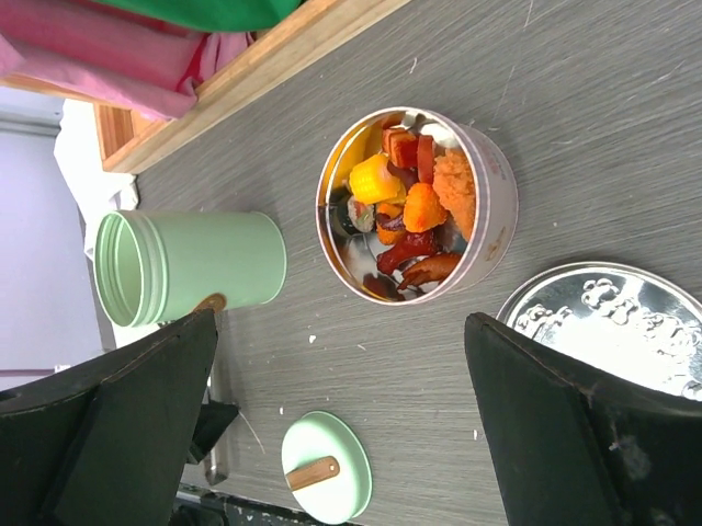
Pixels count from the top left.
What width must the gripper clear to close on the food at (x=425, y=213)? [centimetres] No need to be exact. 3 centimeters wide.
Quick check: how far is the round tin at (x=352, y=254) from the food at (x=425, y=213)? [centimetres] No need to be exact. That's roughly 8 centimeters.
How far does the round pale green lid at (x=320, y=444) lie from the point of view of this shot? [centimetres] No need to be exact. I'd estimate 42 centimeters.
